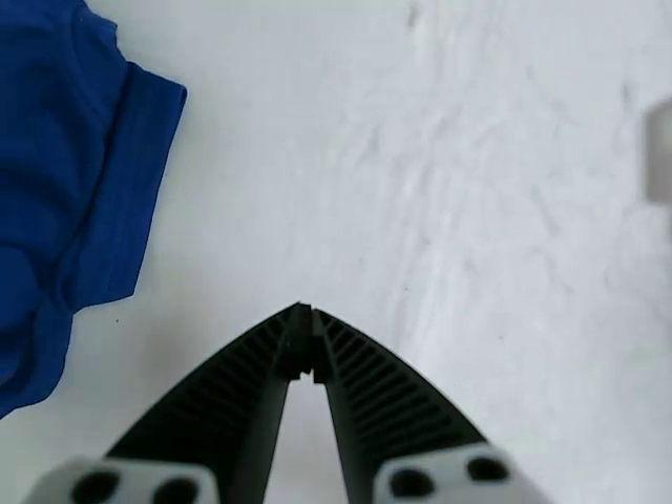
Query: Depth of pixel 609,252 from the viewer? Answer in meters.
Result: 0.198
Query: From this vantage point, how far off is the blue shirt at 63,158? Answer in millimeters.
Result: 206
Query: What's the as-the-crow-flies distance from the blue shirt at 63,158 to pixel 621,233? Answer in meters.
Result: 0.238
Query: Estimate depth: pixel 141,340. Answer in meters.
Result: 0.232
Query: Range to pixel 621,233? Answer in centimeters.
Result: 19.6
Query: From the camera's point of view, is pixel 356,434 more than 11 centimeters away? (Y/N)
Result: N
